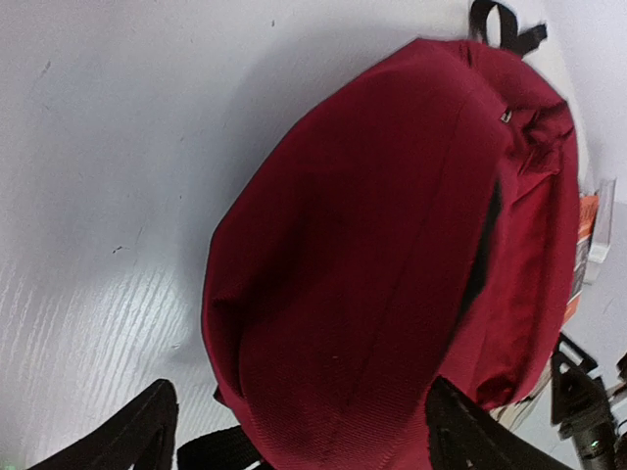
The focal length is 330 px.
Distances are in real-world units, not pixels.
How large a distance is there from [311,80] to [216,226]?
9.3 centimetres

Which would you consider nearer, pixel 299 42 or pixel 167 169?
pixel 167 169

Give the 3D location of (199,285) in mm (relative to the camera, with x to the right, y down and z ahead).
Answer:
(-53, 28, 159)

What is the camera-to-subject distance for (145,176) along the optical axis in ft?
0.446

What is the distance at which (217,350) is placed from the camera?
132 millimetres

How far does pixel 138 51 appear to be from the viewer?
121 mm

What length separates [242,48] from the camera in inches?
5.74

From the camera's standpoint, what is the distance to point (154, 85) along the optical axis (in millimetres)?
129

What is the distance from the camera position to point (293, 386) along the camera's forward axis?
11.1 cm

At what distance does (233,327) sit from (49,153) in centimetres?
11.0

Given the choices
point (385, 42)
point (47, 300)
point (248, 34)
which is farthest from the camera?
point (385, 42)

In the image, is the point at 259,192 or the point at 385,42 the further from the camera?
the point at 385,42

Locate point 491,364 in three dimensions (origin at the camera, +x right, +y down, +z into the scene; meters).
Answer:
(0.150, 0.109, 0.225)

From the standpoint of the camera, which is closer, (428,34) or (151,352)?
(151,352)

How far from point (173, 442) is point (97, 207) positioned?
0.329 ft

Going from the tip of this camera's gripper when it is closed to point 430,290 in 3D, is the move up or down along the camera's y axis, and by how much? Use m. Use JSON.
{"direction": "up", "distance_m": 0.031}

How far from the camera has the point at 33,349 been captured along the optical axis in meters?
0.117

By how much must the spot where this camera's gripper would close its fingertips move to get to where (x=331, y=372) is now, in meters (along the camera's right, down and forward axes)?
(0.009, -0.002, 0.015)

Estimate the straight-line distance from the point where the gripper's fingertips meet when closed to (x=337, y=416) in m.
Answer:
0.018

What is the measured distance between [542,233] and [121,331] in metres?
0.261

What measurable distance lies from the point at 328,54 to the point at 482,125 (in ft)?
0.313

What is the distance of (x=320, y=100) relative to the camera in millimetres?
175

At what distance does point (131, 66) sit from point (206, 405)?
185mm

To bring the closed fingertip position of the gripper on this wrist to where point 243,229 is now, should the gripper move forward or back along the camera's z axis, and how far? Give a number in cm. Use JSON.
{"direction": "forward", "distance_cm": 5.0}

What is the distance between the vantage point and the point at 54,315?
122 millimetres

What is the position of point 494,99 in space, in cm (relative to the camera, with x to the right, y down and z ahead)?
(10.3, -7.1, 15.3)

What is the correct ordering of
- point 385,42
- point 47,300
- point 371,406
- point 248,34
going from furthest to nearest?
1. point 385,42
2. point 248,34
3. point 47,300
4. point 371,406
